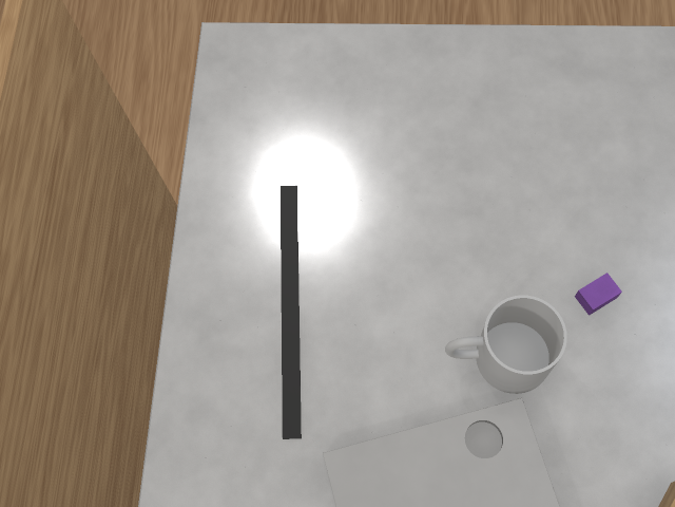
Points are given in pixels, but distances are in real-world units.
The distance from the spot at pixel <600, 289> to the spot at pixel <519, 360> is 118mm.
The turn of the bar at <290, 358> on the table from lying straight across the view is 88 degrees.
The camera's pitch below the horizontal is 68 degrees.
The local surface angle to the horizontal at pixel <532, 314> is 90 degrees.
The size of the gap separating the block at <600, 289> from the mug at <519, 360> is 56mm.
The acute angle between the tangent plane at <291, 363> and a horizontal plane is 0 degrees.
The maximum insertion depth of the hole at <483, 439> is 11mm.
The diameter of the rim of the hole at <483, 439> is 40mm.
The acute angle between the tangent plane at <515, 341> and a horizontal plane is 0 degrees.
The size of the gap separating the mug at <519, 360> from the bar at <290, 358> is 162mm.
